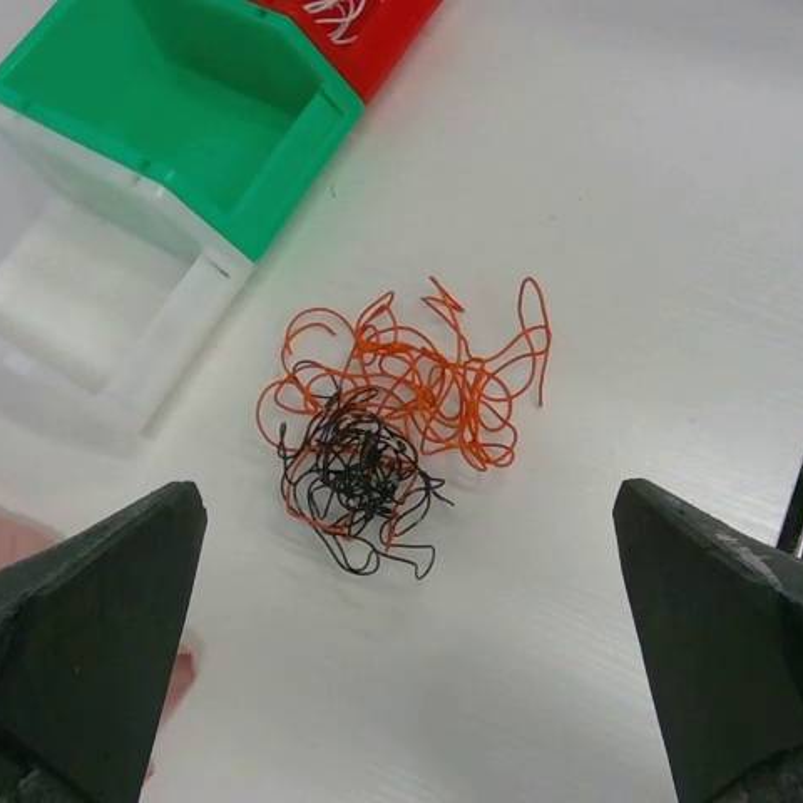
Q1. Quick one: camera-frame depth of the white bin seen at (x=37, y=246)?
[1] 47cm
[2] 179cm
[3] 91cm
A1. [1]

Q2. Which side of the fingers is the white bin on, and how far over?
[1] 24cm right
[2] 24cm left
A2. [2]

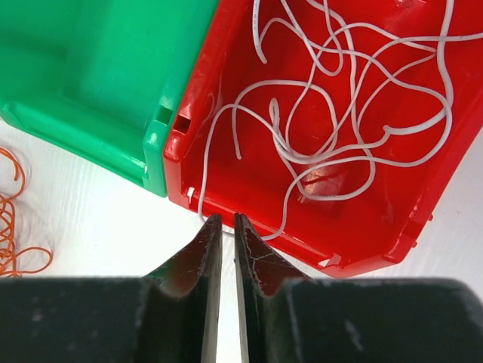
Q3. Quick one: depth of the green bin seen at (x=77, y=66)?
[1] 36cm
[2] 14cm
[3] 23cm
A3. [3]

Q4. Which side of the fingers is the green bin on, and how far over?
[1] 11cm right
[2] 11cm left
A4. [2]

